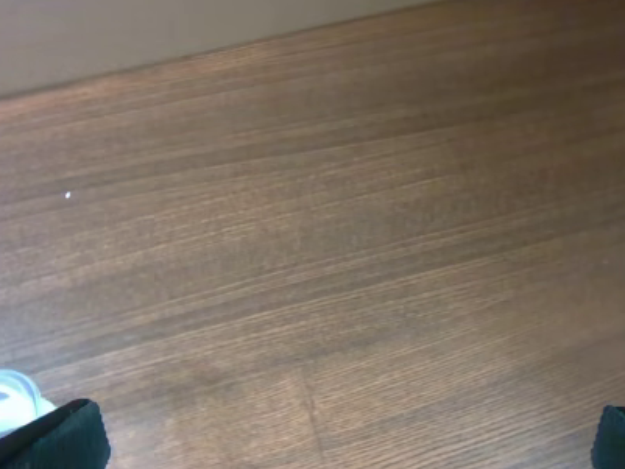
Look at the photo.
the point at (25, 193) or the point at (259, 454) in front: The point at (259, 454).
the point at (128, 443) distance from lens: 32.7 centimeters.
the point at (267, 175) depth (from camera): 40.7 centimeters.
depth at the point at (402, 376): 34.2 centimeters.
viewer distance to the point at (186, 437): 32.8 centimeters.
